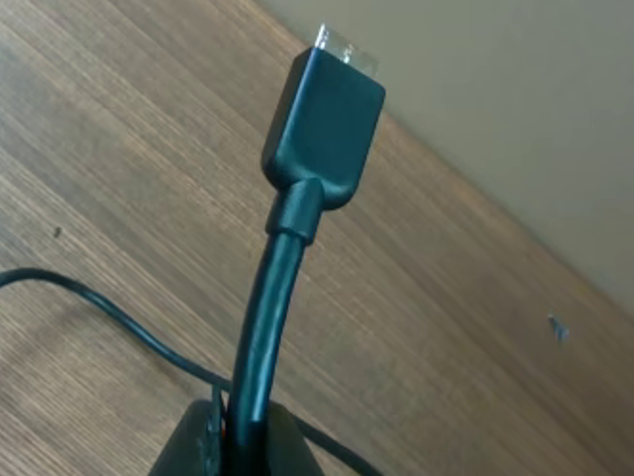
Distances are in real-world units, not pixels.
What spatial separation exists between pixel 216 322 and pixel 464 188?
0.247 metres

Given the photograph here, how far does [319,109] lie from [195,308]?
0.861 ft

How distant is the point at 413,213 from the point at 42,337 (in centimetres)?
27.3

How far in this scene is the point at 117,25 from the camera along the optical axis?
393 millimetres

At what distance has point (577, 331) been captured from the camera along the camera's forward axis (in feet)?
1.643

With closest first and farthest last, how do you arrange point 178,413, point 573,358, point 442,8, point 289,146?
point 289,146 → point 178,413 → point 442,8 → point 573,358

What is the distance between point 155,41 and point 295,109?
0.345 metres

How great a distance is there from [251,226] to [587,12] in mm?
241

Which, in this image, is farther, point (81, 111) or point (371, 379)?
point (371, 379)

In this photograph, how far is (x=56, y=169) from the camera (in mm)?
332

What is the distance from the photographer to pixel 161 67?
0.398m

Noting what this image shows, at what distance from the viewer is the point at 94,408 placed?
0.296 metres

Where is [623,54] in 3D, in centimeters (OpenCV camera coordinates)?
(18.6, -11.3, 39.7)

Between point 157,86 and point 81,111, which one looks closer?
point 81,111

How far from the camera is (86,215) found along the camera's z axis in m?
0.332

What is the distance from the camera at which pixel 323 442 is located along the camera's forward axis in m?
0.353

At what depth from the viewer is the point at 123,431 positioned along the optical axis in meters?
0.299

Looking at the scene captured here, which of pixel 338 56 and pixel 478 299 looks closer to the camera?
pixel 338 56

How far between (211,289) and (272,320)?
0.266 m

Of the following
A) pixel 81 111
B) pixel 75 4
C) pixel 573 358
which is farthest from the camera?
pixel 573 358

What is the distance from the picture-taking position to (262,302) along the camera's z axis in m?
0.094

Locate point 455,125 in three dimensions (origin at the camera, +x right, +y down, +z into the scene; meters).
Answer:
(0.104, -0.086, 0.483)

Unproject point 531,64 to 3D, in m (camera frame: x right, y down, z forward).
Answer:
(0.141, -0.116, 0.425)
